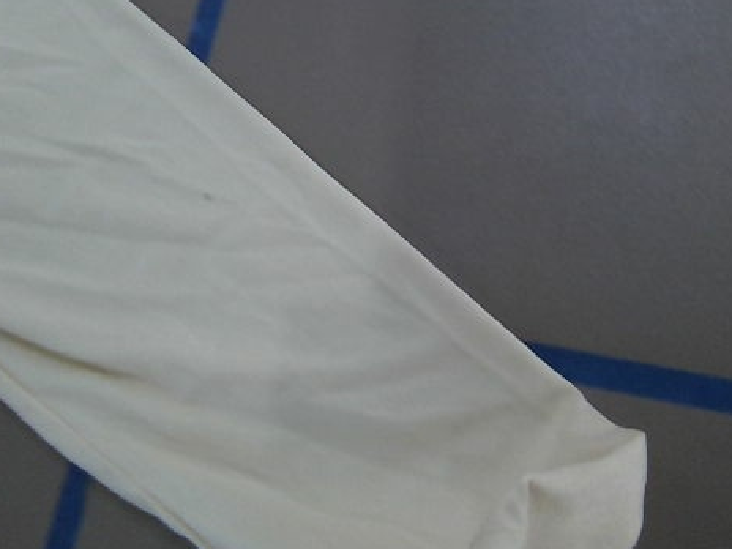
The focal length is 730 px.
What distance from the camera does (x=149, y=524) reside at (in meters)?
0.238

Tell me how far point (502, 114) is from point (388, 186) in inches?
1.79

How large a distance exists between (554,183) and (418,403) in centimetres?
8.3

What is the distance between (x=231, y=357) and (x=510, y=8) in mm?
152

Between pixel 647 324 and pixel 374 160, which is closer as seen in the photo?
pixel 647 324

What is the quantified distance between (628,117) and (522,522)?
0.131 metres

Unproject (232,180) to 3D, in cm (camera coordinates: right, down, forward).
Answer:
(-4.6, -3.2, 25.3)

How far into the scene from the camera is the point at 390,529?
222 mm

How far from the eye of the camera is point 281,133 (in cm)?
25.3

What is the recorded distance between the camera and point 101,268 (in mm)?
255

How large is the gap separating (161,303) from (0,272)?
0.199ft

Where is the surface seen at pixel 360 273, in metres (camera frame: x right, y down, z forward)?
(-0.002, 0.000, 0.239)

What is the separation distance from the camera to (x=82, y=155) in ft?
0.868

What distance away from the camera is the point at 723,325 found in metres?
0.216

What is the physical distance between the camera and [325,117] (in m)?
0.253

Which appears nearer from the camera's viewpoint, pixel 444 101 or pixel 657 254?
pixel 657 254

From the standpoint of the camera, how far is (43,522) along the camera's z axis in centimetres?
24.5

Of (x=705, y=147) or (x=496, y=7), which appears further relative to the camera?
(x=496, y=7)

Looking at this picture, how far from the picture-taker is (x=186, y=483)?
0.235m

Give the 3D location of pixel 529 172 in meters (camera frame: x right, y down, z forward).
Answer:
(0.054, -0.033, 0.236)

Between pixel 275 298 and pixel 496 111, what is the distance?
97 millimetres
